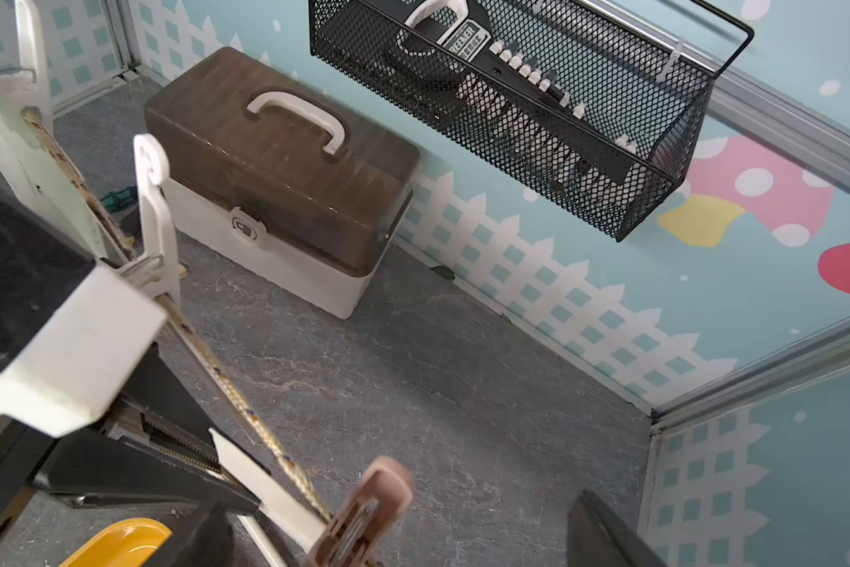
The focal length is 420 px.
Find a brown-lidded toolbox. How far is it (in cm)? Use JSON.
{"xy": [287, 187], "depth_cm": 49.2}
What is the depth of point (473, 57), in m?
0.420
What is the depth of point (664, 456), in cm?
70.5
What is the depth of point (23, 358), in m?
0.100
